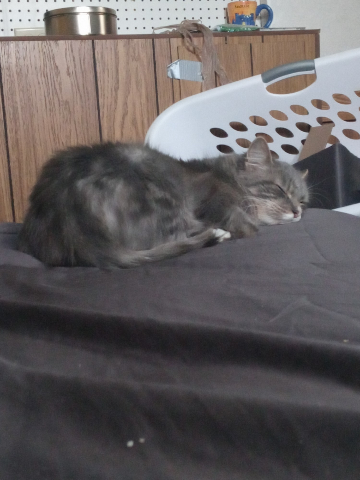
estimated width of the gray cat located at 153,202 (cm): 17
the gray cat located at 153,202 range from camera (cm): 95
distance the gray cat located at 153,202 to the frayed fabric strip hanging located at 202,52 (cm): 46
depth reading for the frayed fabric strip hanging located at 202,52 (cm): 126
